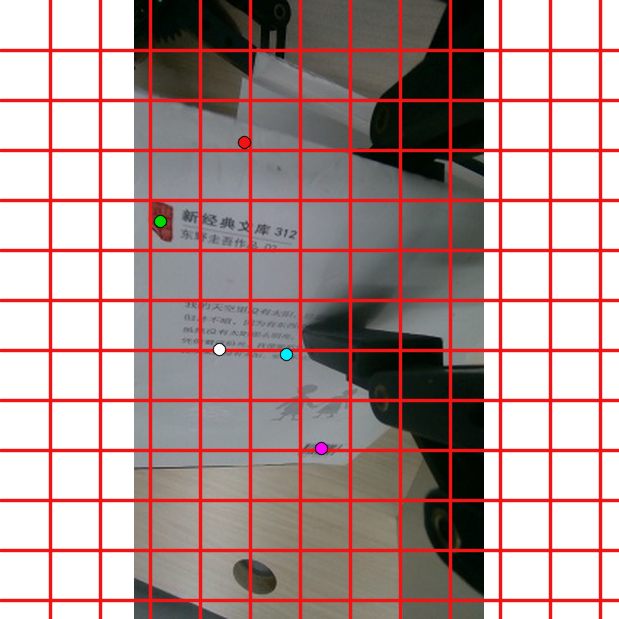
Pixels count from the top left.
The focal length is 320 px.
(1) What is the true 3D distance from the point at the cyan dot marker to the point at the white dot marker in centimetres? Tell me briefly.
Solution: approx 2.5 cm
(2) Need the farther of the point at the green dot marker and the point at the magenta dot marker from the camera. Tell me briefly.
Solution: Probably the point at the magenta dot marker.
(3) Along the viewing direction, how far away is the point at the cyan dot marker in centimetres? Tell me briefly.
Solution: Its depth is about 11.9 cm.
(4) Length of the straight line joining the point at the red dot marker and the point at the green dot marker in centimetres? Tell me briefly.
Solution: ~2.7 cm
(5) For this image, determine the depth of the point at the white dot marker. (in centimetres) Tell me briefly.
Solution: It's roughly 10.9 cm from the lens.
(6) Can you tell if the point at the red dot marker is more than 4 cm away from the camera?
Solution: yes
